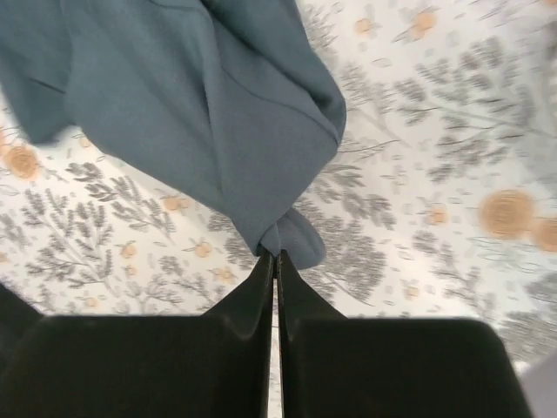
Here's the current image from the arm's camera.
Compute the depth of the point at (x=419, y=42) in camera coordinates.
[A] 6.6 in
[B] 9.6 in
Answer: B
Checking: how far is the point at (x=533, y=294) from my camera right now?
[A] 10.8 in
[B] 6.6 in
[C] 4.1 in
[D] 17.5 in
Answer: A
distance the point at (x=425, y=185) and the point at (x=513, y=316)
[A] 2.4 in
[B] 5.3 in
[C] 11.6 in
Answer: B
